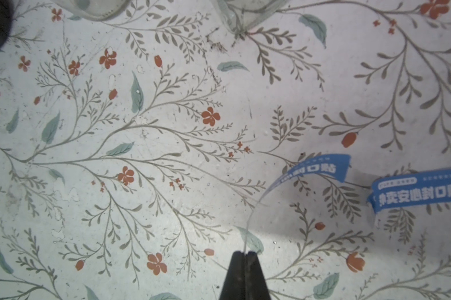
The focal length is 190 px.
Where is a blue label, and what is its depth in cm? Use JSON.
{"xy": [439, 186], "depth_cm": 12.5}
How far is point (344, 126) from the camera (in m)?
0.135
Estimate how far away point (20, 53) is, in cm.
18.5
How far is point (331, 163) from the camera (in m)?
0.137
